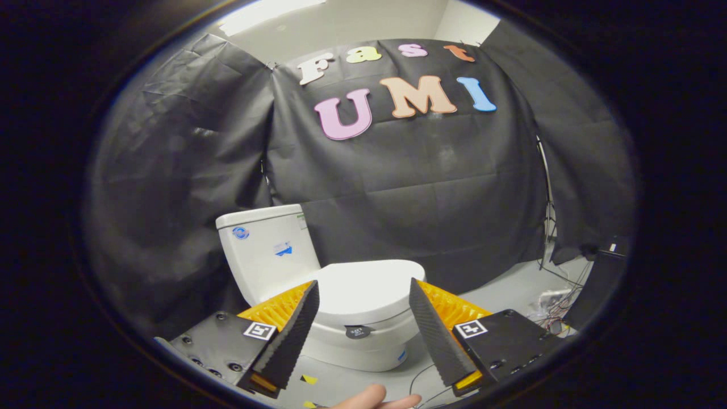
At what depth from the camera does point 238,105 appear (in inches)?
25.86

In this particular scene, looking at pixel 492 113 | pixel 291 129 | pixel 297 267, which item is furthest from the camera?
pixel 291 129

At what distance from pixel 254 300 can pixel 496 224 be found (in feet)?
3.427

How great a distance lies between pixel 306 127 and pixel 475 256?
3.748 feet

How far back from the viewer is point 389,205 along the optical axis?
807 millimetres

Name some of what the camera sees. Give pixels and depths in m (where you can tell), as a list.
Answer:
- dark box (596,284)
- tank (267,250): 0.520 m
- small dark round tag (358,332)

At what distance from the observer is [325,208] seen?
0.880 metres

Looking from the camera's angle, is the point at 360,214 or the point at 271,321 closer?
the point at 271,321

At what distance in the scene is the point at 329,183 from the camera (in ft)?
2.849

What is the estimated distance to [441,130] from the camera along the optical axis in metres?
0.732

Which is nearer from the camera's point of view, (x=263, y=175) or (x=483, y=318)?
(x=483, y=318)

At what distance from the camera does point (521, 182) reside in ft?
2.261

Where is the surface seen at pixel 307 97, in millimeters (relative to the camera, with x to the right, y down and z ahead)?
(-344, -748, 832)

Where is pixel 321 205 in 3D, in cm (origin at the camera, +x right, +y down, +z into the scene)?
(-22.3, -3.4, 88.2)

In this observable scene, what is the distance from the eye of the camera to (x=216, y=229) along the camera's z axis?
53.3 centimetres

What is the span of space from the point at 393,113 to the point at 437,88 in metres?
0.301

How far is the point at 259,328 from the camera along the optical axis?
0.061 m

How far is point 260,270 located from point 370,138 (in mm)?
755
